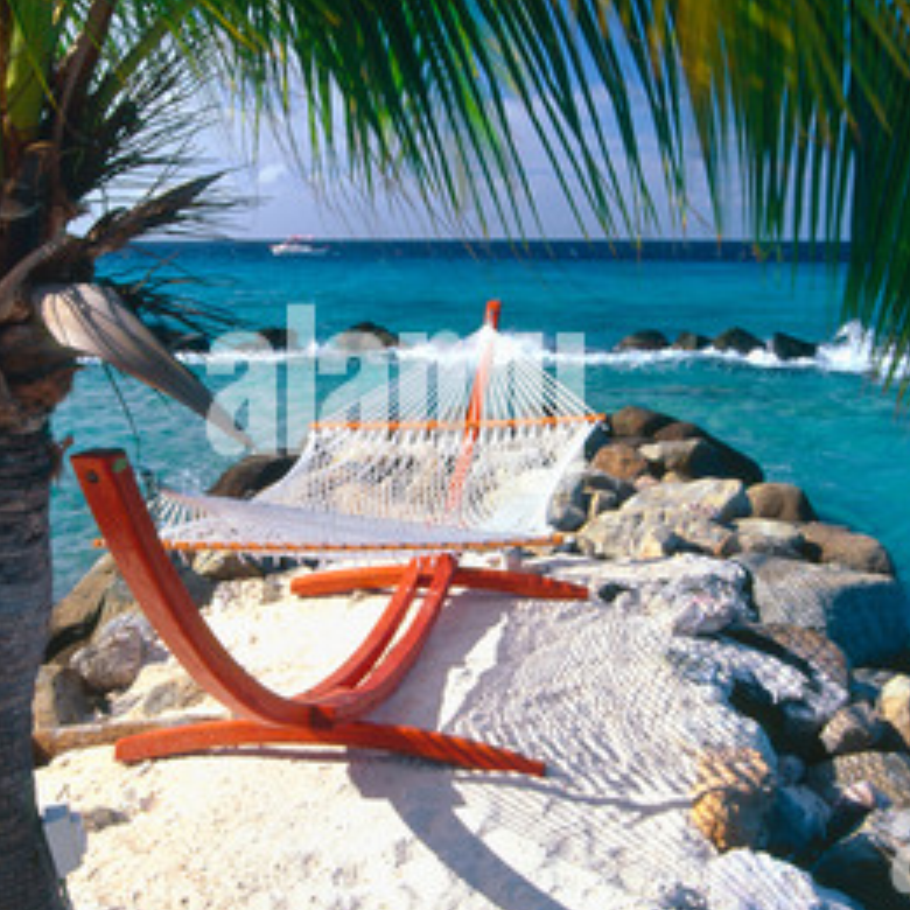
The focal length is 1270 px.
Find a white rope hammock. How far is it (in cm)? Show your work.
Location: (414, 467)
Opposite edges: (166, 540), (589, 411)
Apparent size = √((589 − 166)² + (540 − 411)²) = 442 px
True size ≈ 166.3 cm
Distance from the camera = focal length × true size ÷ apparent size = 1270 × 166.3 ÷ 442 = 477.8 cm
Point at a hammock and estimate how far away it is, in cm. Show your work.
Location: (362, 502)
Opposite edges: (117, 747), (579, 404)
Apparent size = √((579 − 117)² + (747 − 404)²) = 575 px
True size ≈ 206.7 cm
Distance from the camera = focal length × true size ÷ apparent size = 1270 × 206.7 ÷ 575 = 456.5 cm
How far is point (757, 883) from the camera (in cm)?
296.6
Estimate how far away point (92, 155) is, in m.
2.138
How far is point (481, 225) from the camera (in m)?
1.910
